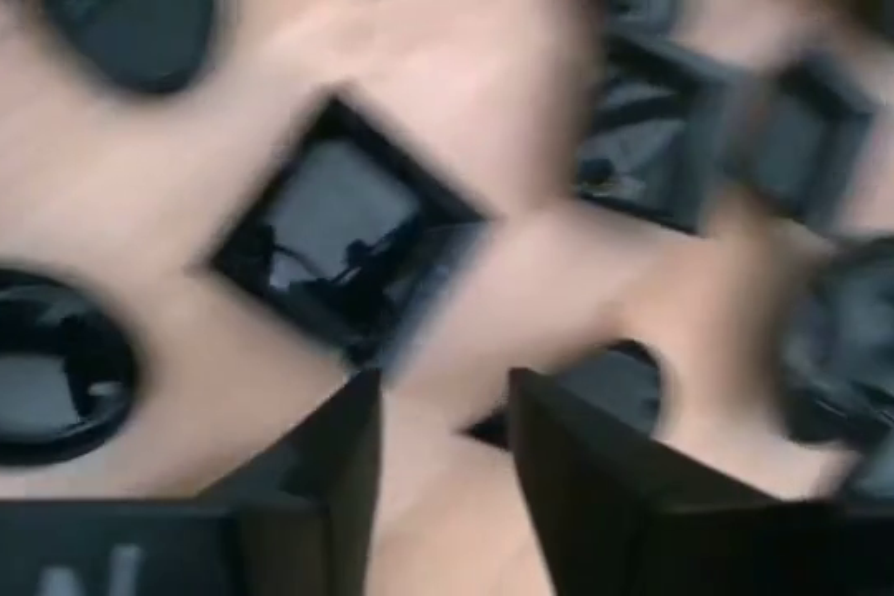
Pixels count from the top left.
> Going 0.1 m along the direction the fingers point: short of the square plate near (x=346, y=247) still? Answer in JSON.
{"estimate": false}
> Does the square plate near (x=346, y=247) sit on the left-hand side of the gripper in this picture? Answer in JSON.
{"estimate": true}
